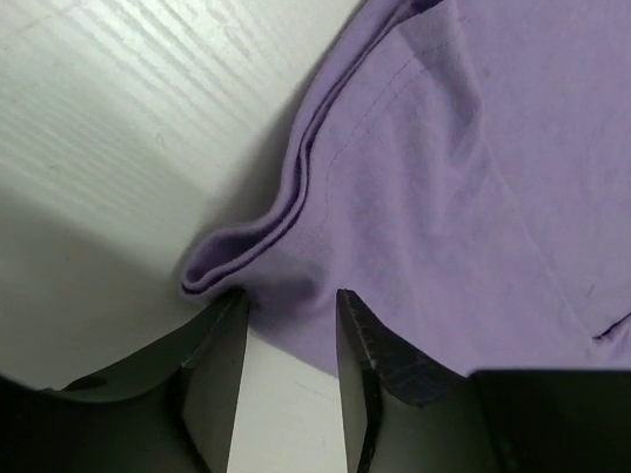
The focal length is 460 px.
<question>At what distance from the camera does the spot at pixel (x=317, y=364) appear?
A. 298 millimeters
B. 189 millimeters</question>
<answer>B</answer>
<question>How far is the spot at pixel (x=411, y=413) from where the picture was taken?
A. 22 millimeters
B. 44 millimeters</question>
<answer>B</answer>
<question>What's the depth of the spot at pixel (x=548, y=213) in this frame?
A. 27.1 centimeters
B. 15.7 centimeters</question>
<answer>A</answer>
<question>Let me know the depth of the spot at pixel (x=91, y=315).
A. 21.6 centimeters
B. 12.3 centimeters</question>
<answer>B</answer>
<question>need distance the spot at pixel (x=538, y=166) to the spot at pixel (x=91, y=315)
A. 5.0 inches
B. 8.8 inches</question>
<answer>B</answer>
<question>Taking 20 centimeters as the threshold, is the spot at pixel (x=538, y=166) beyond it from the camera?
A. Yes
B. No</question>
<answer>A</answer>
